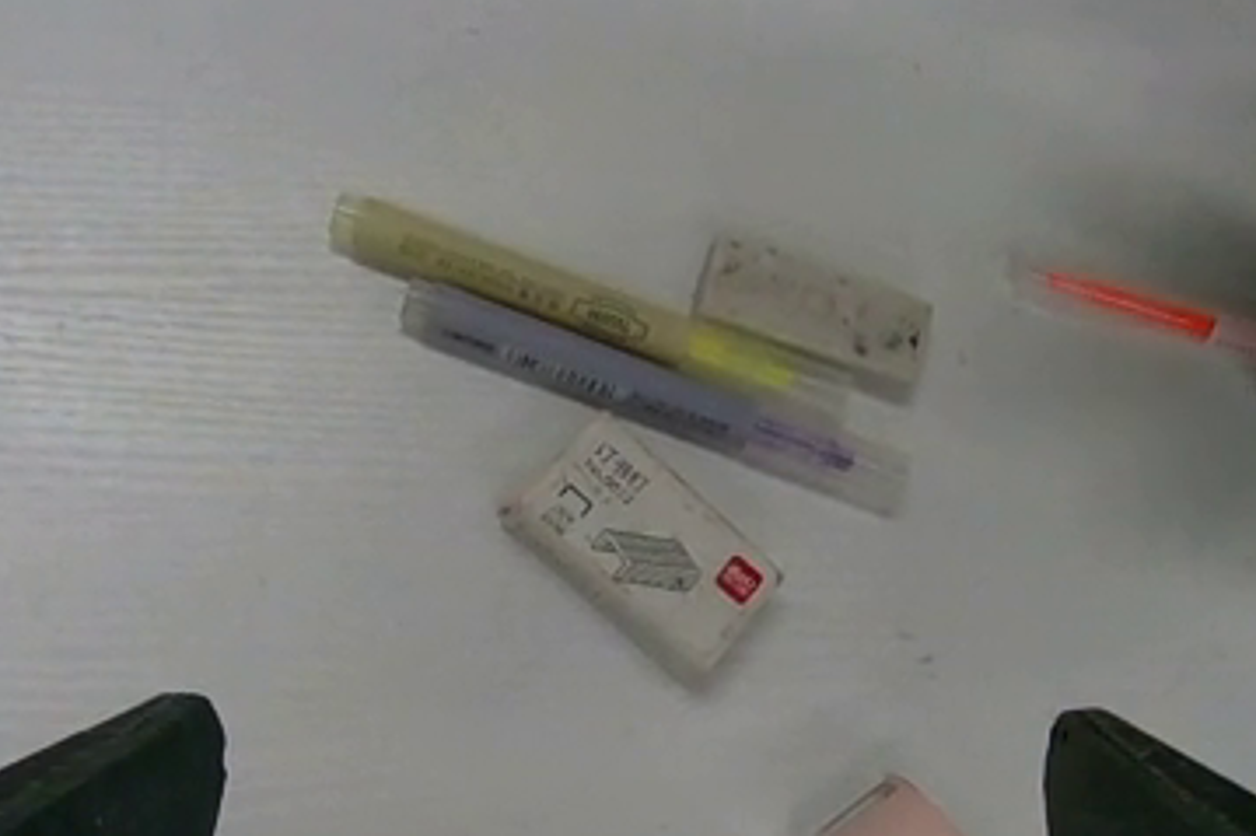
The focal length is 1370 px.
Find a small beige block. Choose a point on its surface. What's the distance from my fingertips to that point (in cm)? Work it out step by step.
Where the fingertips would meet: pixel (625, 729), depth ≈ 14.9 cm
Small beige block: pixel (813, 309), depth ≈ 30.8 cm
Forward = object depth − fingertip depth = 30.8 − 14.9 = 15.9 cm
Right of the fingertips ≈ 3.6 cm
Down from the fingertips ≈ -7.6 cm
Distance = √(forward² + right² + down²) = √(15.9² + 3.6² + (-7.6)²) = 18.0 cm
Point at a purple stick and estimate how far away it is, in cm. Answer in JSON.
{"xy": [659, 390], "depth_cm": 30.0}
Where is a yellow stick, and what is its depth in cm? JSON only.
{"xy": [554, 292], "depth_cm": 29.5}
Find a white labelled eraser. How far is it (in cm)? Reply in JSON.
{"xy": [648, 550], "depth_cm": 28.7}
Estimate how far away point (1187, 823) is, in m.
0.109
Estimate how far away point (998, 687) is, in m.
0.321
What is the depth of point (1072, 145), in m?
0.344
